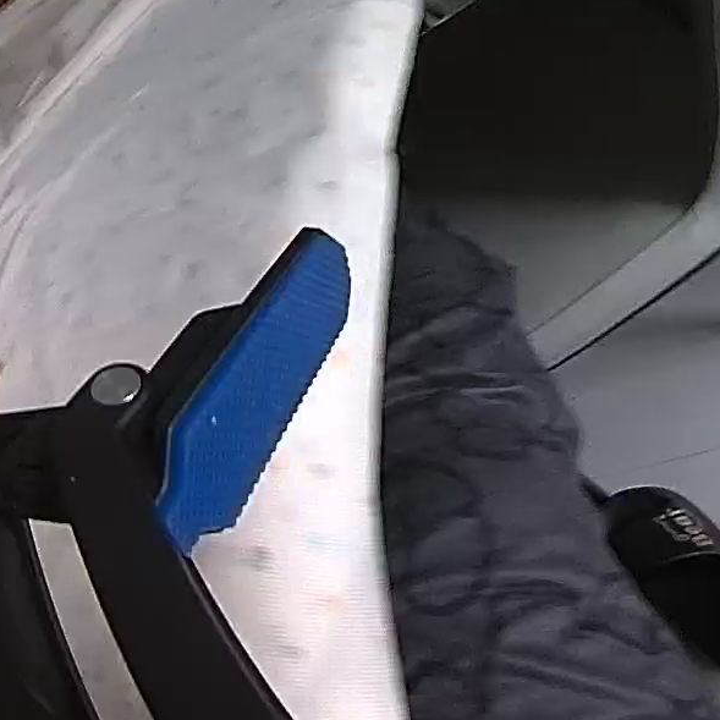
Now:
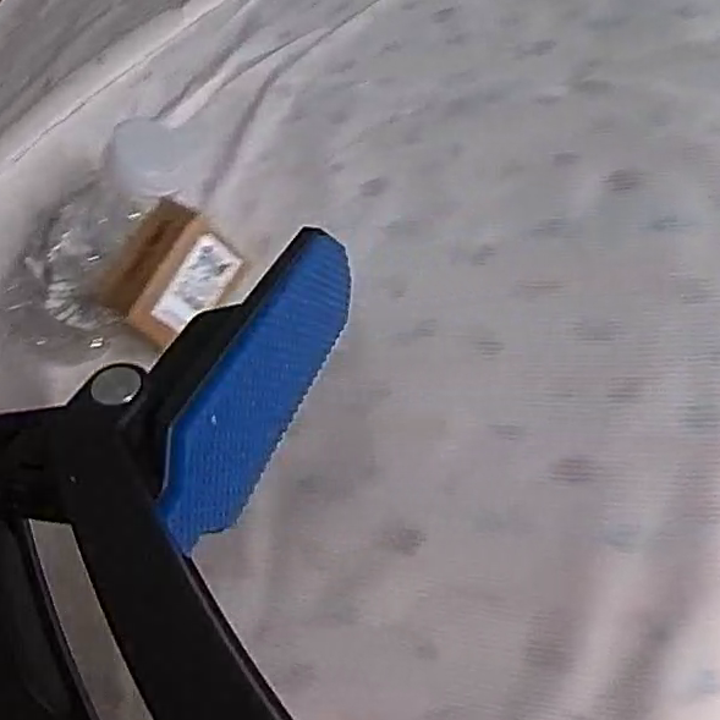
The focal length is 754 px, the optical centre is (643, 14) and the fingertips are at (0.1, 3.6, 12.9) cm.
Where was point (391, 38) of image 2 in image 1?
[87, 182]
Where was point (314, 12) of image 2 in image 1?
[48, 168]
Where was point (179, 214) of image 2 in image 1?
out of view
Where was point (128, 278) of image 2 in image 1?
out of view
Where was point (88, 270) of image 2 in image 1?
out of view
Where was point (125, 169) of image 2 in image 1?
out of view
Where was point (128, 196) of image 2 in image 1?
out of view
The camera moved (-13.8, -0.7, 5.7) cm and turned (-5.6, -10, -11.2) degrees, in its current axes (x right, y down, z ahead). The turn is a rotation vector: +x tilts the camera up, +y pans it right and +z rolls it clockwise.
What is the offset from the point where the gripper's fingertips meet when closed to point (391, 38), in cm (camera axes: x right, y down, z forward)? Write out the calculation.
Same point in image 1: (87, 182)
Lens distortion: too large to triangulate
Depth by eye ≈ 30.3 cm
Right of the camera ≈ -10.5 cm
Down from the camera ≈ 1.0 cm
From the fingertips = (right, down, depth) - fingertips = (-10.5, 1.0, 30.3) - (0.1, 3.6, 12.9) = (-10.6, -2.6, 17.4) cm
Between the fingers? no
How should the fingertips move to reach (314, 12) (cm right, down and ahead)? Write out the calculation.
Same point in image 1: (48, 168)
Lens distortion: too large to triangulate
Depth by eye ≈ 33.5 cm
Right of the camera ≈ -15.7 cm
Down from the camera ≈ -0.1 cm
From the fingertips = (right, down, depth) - fingertips = (-15.7, -0.1, 33.5) - (0.1, 3.6, 12.9) = (-15.8, -3.7, 20.6) cm
Between the fingers? no
